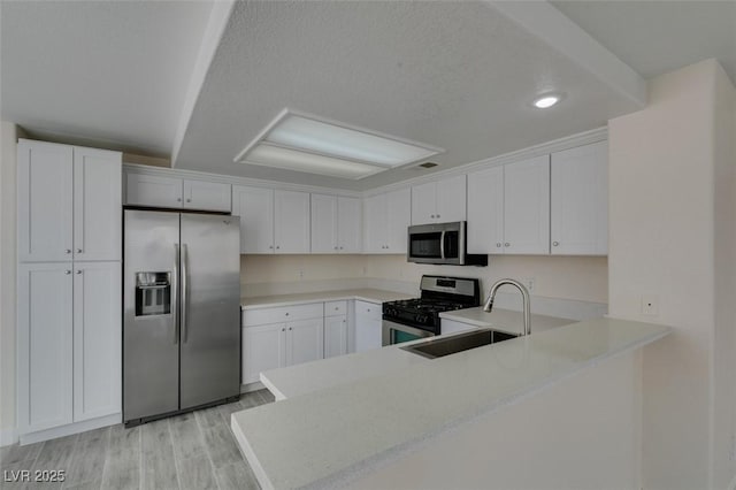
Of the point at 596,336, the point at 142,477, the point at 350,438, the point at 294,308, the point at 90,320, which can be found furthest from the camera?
the point at 294,308

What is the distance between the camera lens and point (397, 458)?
71 centimetres

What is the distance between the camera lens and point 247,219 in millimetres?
3543

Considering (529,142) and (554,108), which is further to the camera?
(529,142)

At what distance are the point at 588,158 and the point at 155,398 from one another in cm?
393

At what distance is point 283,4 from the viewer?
102 cm

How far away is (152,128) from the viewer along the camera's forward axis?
2541mm

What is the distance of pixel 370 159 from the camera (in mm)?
2760

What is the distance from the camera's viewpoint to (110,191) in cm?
271

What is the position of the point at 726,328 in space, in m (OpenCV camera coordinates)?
(2.00, 0.47, 1.80)

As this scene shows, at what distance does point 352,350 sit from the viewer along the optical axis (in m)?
3.98

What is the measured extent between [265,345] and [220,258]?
3.40 ft

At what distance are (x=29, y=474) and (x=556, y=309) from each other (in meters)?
3.98

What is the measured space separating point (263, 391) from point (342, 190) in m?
2.51

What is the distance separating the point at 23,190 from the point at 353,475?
3.22m

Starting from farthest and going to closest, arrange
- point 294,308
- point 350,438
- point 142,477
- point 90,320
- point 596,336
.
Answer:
point 294,308 > point 90,320 > point 142,477 > point 596,336 > point 350,438

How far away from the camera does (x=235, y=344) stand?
3.17 meters

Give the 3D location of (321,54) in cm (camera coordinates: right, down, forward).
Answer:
(-19, -77, 129)

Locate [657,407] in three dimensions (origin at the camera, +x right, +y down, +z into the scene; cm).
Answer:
(164, 92, 182)

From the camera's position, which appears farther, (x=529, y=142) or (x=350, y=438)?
(x=529, y=142)

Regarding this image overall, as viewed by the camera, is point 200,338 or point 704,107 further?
point 200,338

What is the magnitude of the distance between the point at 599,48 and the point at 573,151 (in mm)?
940

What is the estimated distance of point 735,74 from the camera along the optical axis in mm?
1782
